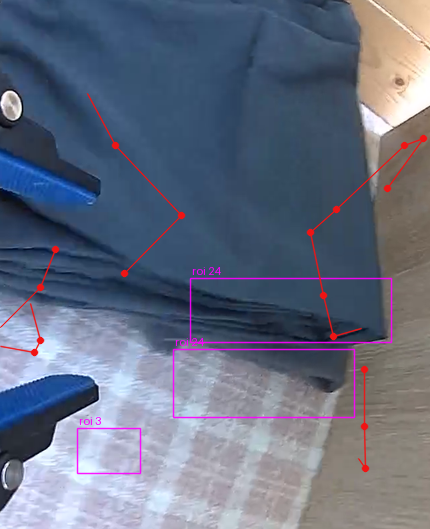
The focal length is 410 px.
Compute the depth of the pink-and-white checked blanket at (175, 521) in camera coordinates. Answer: About 250mm.
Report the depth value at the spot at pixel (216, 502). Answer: About 266mm.
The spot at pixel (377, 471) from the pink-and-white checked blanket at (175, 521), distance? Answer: About 153mm.
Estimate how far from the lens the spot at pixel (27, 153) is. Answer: About 81mm.
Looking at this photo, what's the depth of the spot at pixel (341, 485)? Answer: About 280mm.
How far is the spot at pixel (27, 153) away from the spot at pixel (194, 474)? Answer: About 258mm.
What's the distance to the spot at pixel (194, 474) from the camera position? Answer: About 269mm.
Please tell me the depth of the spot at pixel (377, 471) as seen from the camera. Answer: About 261mm.
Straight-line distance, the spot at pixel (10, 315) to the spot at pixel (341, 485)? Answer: About 280mm.
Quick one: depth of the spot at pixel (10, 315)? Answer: About 258mm.
